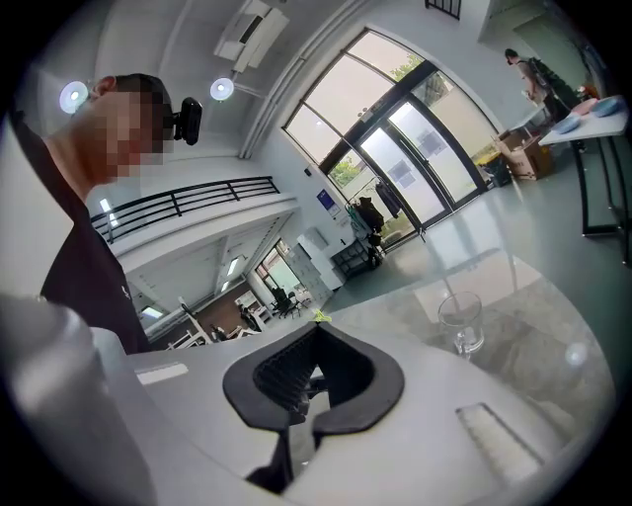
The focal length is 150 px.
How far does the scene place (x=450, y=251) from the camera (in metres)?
1.544

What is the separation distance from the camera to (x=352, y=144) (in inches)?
108.53

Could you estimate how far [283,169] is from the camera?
357.0cm

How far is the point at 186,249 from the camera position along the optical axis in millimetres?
1885

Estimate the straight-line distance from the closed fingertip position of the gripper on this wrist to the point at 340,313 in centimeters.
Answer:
70.5

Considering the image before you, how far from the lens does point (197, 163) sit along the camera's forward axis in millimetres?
2694

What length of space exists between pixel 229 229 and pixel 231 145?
2899mm

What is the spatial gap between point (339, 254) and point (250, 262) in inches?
151.54

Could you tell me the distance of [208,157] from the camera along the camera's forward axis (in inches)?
117.12

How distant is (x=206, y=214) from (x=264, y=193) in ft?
5.592

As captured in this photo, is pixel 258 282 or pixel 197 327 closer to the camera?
pixel 197 327

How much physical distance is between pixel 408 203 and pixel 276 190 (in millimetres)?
3249

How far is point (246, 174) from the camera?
136.24 inches

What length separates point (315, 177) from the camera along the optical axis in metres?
3.251

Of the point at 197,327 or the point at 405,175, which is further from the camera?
the point at 405,175

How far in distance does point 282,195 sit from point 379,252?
2649mm

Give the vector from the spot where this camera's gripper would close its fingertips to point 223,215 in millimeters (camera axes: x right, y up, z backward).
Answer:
(-1684, 645, -2277)

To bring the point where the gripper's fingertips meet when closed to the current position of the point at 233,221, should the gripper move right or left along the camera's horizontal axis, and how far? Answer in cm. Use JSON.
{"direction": "left", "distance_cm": 152.6}

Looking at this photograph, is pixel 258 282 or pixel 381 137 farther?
pixel 258 282

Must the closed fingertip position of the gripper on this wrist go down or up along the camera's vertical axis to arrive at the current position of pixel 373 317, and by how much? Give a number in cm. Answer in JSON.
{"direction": "down", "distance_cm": 21.1}

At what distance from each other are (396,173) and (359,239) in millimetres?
1572

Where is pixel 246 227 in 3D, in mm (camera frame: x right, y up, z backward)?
(-1433, 424, -2800)

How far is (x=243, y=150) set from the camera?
3.428 m

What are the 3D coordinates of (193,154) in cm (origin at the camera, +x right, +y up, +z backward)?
(-299.7, 226.3, -258.9)

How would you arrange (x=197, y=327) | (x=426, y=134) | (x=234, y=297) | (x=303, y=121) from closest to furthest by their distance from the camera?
(x=197, y=327), (x=426, y=134), (x=303, y=121), (x=234, y=297)

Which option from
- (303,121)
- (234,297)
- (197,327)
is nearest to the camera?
(197,327)

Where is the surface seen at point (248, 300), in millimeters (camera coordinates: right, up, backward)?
(-2870, -2138, -5635)
